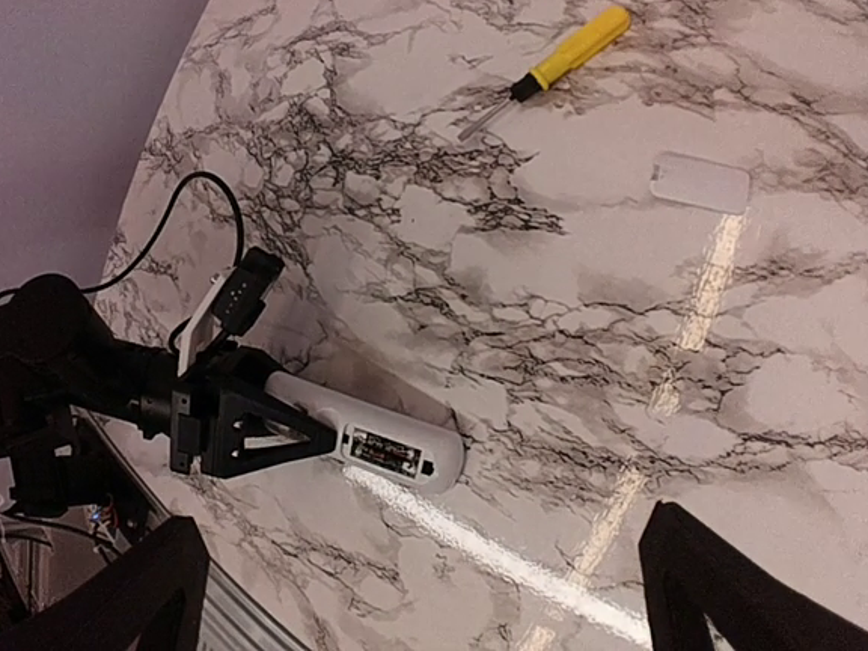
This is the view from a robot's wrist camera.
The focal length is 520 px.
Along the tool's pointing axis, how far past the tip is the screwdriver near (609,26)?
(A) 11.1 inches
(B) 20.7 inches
A
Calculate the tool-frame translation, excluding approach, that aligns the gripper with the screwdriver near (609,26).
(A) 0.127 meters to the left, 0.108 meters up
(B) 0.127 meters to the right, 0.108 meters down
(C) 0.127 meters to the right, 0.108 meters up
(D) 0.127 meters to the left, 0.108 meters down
C
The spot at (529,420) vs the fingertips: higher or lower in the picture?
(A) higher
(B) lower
A
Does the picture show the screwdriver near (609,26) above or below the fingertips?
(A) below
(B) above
B
